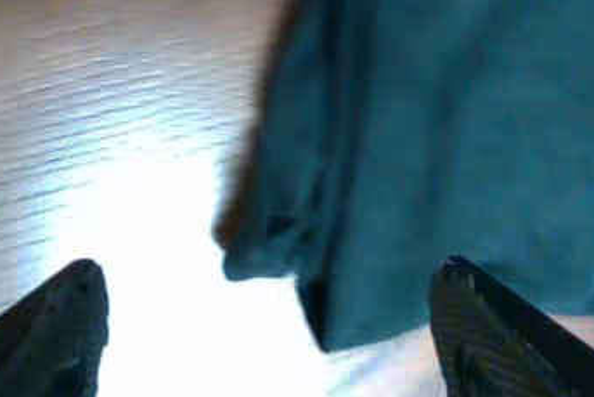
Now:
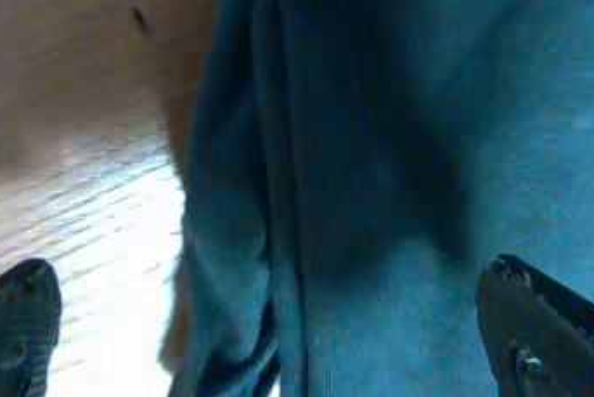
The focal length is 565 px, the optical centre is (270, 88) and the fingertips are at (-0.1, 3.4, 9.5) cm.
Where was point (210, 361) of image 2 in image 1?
[270, 221]
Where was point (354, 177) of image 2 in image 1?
[388, 108]
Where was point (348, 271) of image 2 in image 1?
[380, 164]
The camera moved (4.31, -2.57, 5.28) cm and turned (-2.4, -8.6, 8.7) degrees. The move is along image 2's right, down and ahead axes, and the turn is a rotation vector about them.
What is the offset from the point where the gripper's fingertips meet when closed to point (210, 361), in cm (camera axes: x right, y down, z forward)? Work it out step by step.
Match in image 1: (270, 221)
Lens distortion: small
Without the rotation = (270, 221) rotated by (2.4, 8.6, -8.7) degrees = (373, 190)
Parallax in y = 190 - 361 = -171 px
Pixels from centre = 190 - 88 = 102 px
Depth = (focal length * move down - pixels from centre * move ahead) / parallax = (565 * (-2.57) - 102 * 5.28) / (-171) = (-1452.05 - 538.56) / (-171) = -1990.61 / (-171) = 11.6 cm
Right of the camera = (x - centre x) * depth / focal length = (210 - 270) * 11.6 / 565 = -1.2 cm
Down from the camera = (y - centre y) * depth / focal length = (361 - 88) * 11.6 / 565 = 5.6 cm
From the fingertips = (right, down, depth) - fingertips = (-1.2, 5.6, 11.6) - (-0.1, 3.4, 9.5) = (-1.1, 2.2, 2.1) cm
Between the fingers? no
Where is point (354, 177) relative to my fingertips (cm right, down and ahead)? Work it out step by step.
Match in image 1: (388, 108)
Lens distortion: small
Without the rotation = (388, 108) rotated by (2.4, 8.6, -8.7) degrees = (480, 59)
Parallax in x = 480 - 354 = 126 px
Pixels from centre = 480 - 270 = 210 px
Depth = (focal length * move right - pixels from centre * move ahead) / parallax = (565 * 4.31 - 210 * 5.28) / 126 = (2435.15 - 1108.8) / 126 = 1326.35 / 126 = 10.5 cm
Right of the camera = (x - centre x) * depth / focal length = (354 - 270) * 10.5 / 565 = 1.6 cm
Down from the camera = (y - centre y) * depth / focal length = (177 - 88) * 10.5 / 565 = 1.7 cm
From the fingertips = (right, down, depth) - fingertips = (1.6, 1.7, 10.5) - (-0.1, 3.4, 9.5) = (1.7, -1.7, 1.0) cm
Between the fingers? no
